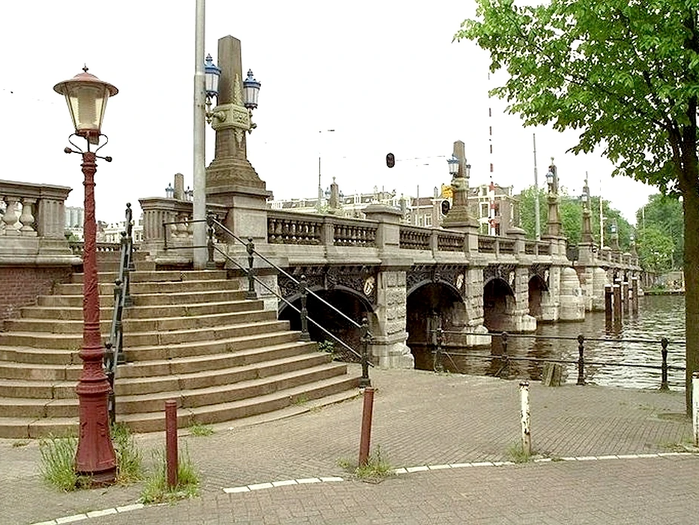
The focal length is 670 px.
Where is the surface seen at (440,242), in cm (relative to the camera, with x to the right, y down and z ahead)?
(309, -67, 2250)

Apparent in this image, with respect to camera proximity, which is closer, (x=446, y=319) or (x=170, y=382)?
(x=170, y=382)

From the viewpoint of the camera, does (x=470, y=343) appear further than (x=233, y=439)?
Yes

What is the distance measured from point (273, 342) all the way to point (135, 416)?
3.22m

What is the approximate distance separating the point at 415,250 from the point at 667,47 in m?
11.9

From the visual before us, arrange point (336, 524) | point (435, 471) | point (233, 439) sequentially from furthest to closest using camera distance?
point (233, 439), point (435, 471), point (336, 524)

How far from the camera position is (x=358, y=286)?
1672cm

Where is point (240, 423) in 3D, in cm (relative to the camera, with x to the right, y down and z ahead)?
(-139, 205, 849)

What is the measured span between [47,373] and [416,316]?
63.4 feet

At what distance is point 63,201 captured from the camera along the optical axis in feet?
35.5

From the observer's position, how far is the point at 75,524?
5005 millimetres

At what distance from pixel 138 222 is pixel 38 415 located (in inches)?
1283

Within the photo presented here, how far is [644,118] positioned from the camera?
30.6 feet

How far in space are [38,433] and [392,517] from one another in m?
4.60

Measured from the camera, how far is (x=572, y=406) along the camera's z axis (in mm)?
10279

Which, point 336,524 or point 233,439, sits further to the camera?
point 233,439

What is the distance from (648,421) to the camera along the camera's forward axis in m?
9.39

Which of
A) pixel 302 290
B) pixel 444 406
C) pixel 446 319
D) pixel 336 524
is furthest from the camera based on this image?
pixel 446 319

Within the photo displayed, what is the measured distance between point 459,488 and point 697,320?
17.7ft

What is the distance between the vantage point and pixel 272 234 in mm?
13712

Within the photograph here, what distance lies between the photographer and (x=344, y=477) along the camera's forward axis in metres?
6.25

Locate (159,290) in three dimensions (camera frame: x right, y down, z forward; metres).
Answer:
(-3.08, 0.46, 10.81)

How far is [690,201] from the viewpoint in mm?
9450
